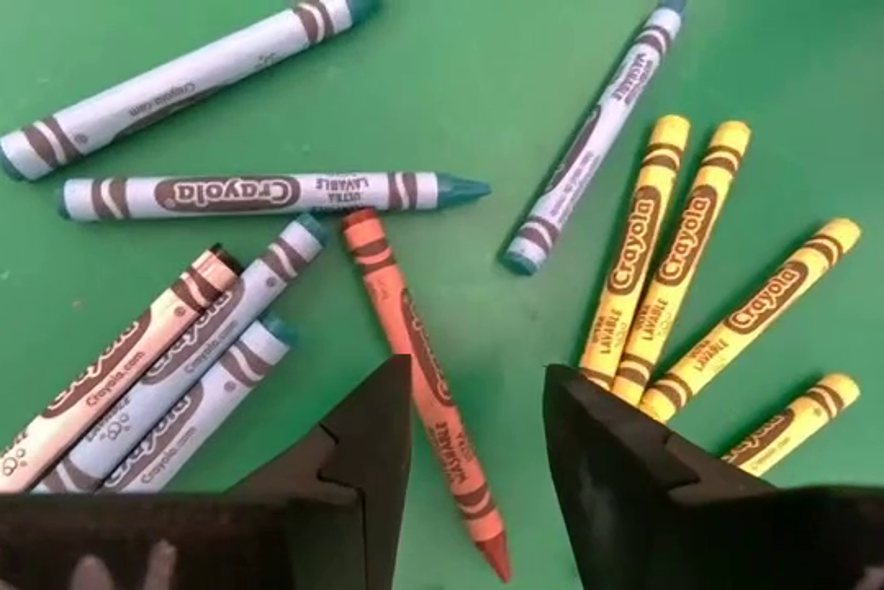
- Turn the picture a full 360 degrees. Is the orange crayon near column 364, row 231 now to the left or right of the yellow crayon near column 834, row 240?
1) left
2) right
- 1
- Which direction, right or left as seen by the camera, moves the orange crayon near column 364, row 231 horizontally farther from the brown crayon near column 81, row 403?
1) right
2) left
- 1
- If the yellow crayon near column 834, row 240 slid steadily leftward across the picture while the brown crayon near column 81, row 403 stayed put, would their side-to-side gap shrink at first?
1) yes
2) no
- 1
